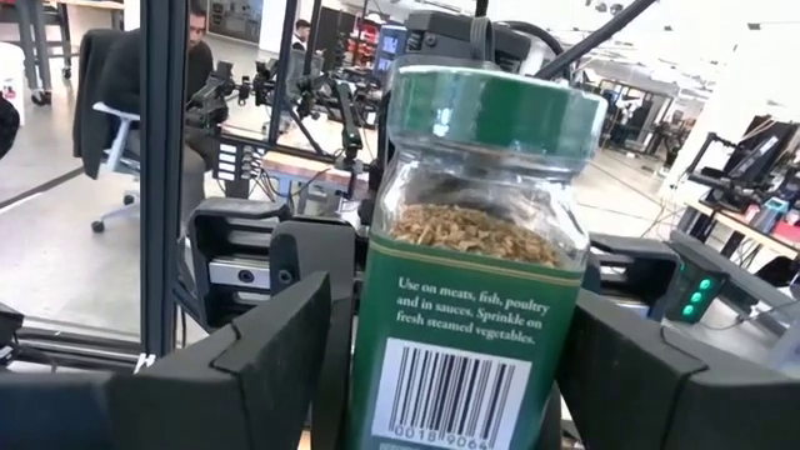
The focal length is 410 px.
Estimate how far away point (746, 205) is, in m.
3.031
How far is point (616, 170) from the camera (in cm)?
531.8
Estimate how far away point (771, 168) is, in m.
3.226
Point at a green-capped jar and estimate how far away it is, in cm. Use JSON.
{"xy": [479, 238], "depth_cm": 7.4}
